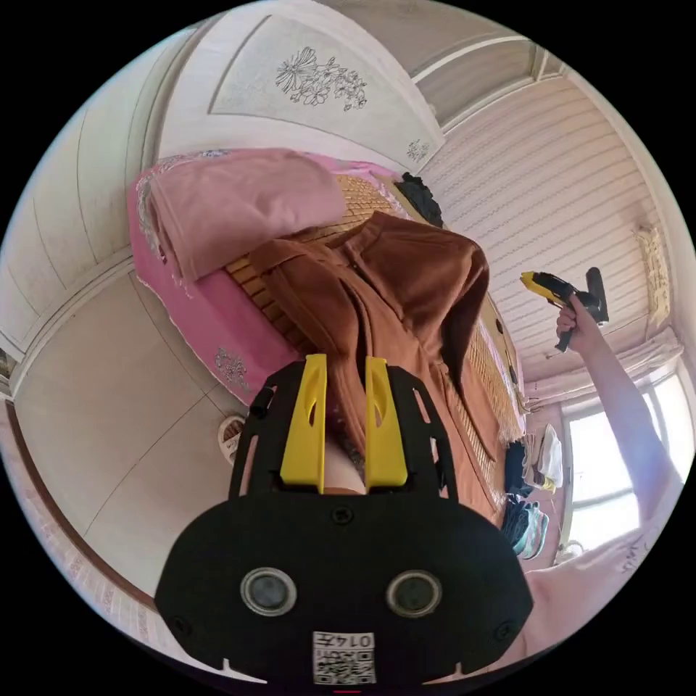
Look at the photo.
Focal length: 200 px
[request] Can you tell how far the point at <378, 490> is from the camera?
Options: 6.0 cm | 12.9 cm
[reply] 6.0 cm
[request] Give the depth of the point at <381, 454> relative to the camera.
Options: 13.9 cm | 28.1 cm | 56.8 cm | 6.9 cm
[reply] 6.9 cm
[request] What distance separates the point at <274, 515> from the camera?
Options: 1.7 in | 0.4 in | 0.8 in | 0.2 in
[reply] 1.7 in
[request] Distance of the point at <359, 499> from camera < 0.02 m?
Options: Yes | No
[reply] No
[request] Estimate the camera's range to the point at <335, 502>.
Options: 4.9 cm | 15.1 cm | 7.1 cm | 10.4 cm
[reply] 4.9 cm
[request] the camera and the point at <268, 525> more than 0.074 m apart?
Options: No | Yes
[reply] No
